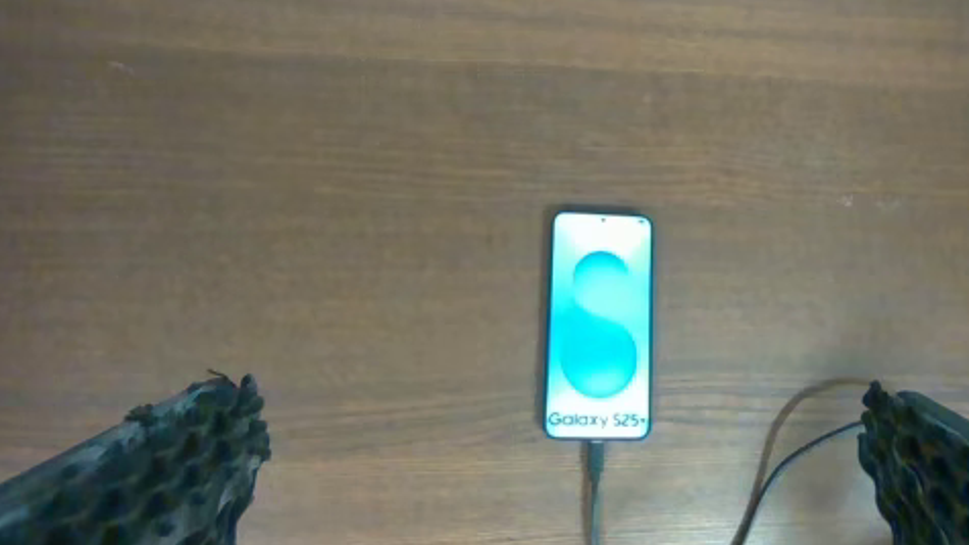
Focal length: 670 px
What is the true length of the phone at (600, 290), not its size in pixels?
roughly 15.8 centimetres

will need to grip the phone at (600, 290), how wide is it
roughly 7.4 centimetres

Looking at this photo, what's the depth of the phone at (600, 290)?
roughly 48.0 centimetres

